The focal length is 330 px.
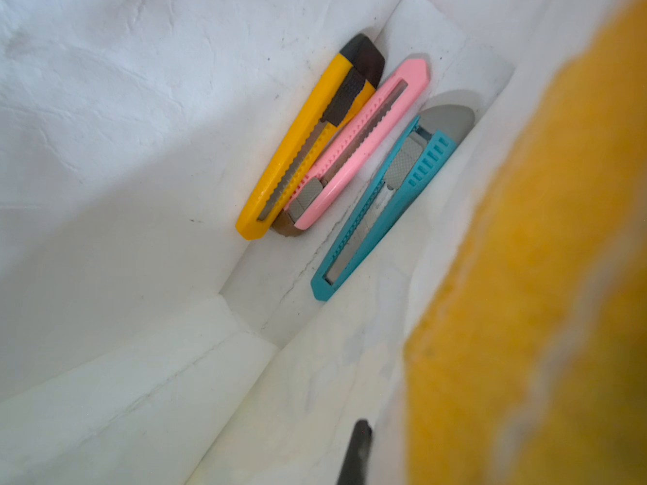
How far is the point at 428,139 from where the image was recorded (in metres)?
0.22

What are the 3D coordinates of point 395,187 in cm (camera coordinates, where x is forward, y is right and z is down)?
(23.1, 5.3, -3.7)

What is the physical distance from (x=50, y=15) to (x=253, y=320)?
22.6cm

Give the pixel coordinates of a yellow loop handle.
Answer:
(621,295)

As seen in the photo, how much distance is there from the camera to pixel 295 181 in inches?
10.71

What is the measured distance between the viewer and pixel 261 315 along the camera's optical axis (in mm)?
301

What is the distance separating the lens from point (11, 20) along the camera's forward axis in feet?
0.42

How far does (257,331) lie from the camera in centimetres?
30.4

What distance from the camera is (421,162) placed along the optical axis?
218mm

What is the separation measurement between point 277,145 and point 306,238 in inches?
2.79

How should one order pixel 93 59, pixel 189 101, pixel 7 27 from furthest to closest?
pixel 189 101 > pixel 93 59 > pixel 7 27

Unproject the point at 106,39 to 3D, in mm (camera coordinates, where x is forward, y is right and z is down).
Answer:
(152, -88, -79)

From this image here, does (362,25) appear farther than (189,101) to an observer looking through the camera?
Yes

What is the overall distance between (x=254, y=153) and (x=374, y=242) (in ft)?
0.35

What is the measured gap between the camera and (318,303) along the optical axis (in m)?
0.27

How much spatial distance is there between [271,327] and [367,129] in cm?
17.6

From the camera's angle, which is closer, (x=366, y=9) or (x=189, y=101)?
(x=189, y=101)

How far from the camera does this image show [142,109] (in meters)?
0.18
